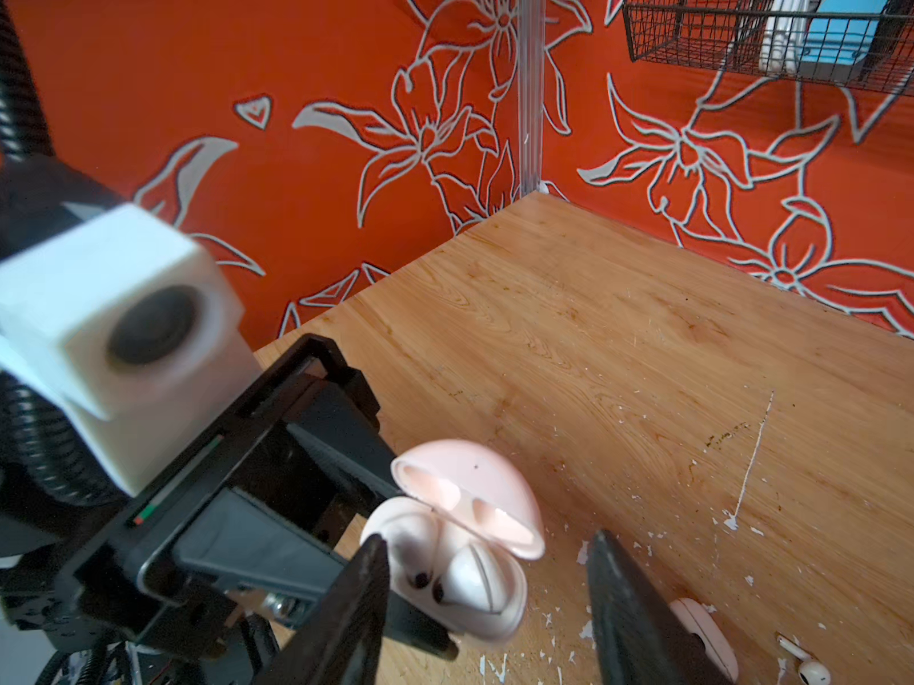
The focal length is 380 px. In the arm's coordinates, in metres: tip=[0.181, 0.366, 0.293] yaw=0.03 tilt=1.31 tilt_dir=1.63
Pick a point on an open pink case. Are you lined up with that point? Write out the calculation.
Open pink case: at (489, 483)
Going straight down, the gripper lands at: (496, 563)
Error right in the image ≈ -0.002 m
Error up in the image ≈ 0.016 m
Image right, in the arm's axes = (cos(yaw), sin(yaw)) = (cos(0.03), sin(0.03)) = (1.000, 0.030)
Image up, in the arm's axes = (-sin(yaw), cos(yaw)) = (-0.030, 1.000)
Move = error right · image right + error up · image up = -0.002 · (1.000, 0.030) + 0.016 · (-0.030, 1.000) = (-0.002, 0.016) m
Goal = tip + move = (0.181, 0.366) + (-0.002, 0.016) = (0.179, 0.382) m
Length of the move = √((-0.002)² + 0.016²) = 0.016 m
Lined up (within 0.02 m)? 0.016 < 0.02, so yes
